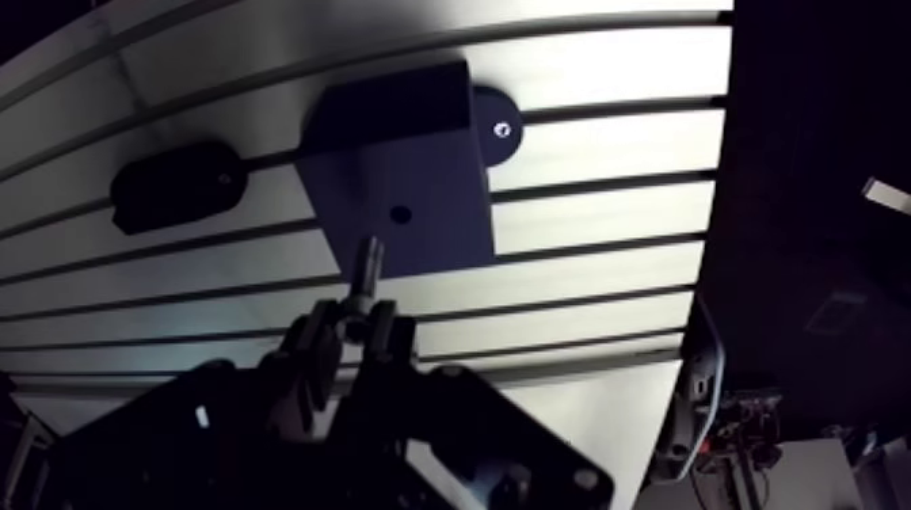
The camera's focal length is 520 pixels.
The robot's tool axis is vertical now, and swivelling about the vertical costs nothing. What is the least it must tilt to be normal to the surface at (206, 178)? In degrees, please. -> roughly 19 degrees
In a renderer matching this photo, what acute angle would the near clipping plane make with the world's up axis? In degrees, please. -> roughly 47 degrees
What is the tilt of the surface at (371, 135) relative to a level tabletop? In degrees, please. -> roughly 87 degrees
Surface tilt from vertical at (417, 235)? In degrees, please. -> roughly 89 degrees
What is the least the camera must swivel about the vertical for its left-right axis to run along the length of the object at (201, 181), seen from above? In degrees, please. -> roughly 9 degrees
